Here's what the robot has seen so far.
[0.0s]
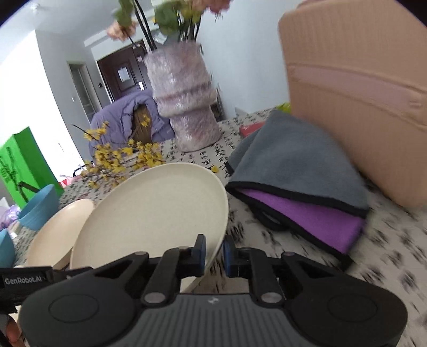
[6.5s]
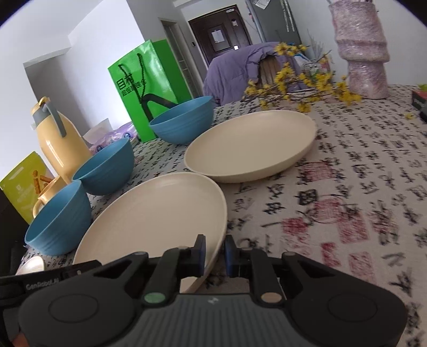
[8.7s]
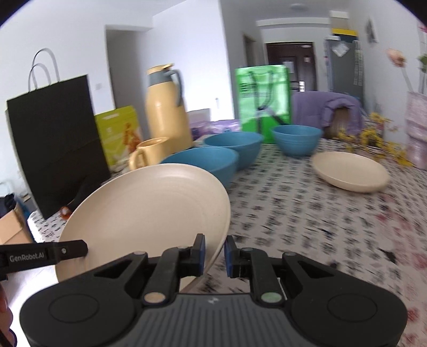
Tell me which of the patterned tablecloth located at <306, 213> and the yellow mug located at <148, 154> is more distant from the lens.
yellow mug
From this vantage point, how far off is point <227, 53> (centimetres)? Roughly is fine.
243
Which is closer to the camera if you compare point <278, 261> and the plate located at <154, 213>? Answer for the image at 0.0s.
point <278, 261>
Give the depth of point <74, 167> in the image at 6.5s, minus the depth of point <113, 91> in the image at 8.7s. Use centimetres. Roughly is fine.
-319
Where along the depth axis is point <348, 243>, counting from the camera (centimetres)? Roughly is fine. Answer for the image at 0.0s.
14
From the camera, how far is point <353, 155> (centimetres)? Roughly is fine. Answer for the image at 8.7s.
43
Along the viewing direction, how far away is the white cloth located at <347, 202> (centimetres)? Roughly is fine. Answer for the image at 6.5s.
16
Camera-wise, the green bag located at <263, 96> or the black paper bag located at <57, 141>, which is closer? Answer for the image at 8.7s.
black paper bag
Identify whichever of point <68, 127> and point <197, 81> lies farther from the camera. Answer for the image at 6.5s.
point <197, 81>
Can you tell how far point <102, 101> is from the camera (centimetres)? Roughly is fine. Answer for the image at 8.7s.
235
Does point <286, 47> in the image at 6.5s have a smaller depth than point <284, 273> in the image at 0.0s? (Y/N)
N.
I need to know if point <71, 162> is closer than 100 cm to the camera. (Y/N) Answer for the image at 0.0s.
N.
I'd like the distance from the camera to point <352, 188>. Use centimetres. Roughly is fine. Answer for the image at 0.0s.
15
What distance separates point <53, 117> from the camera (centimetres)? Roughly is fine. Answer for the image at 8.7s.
36
